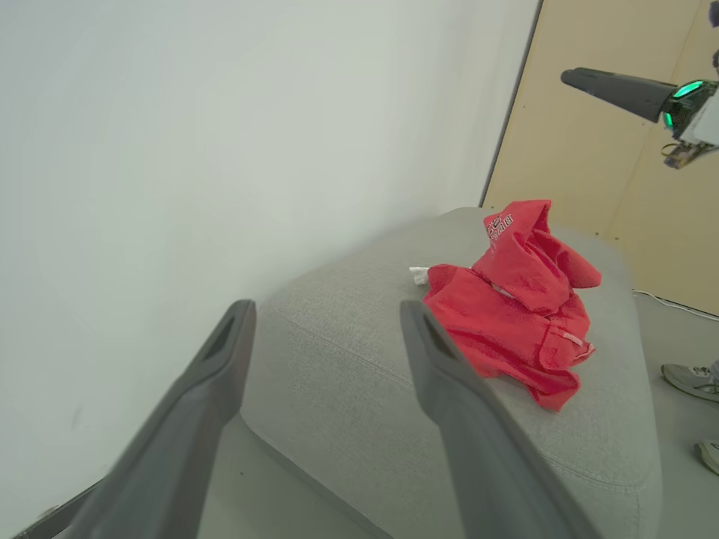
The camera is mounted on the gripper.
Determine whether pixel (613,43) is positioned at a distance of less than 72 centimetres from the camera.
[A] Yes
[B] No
[B] No
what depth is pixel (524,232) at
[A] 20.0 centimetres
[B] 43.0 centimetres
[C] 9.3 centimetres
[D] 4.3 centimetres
[B] 43.0 centimetres
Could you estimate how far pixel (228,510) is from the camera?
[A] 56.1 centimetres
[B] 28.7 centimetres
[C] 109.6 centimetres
[A] 56.1 centimetres
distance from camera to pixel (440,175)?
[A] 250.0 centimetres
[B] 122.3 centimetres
[B] 122.3 centimetres
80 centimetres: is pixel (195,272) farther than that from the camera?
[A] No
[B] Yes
[A] No
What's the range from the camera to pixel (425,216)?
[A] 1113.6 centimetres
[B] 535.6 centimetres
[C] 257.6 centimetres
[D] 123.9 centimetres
[D] 123.9 centimetres
